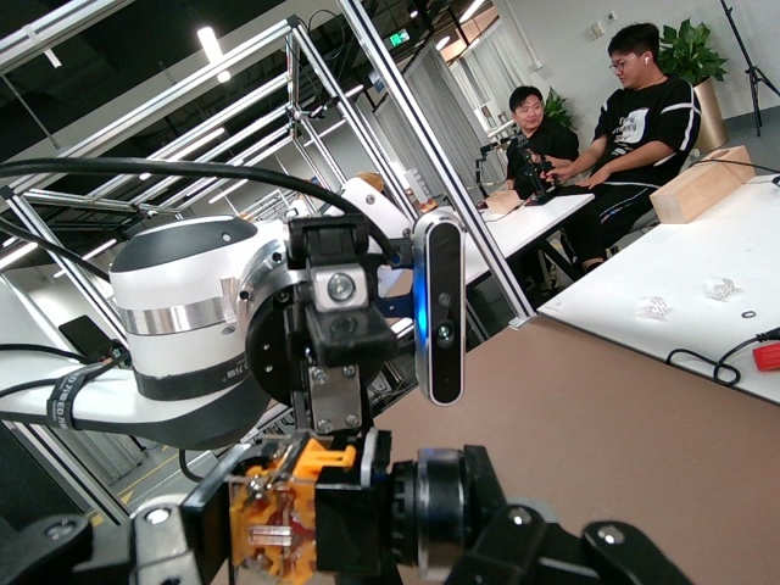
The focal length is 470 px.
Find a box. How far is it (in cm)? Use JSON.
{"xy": [705, 183], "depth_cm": 127.5}
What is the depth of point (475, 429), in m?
1.02
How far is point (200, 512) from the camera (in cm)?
11.4
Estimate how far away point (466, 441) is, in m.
1.00
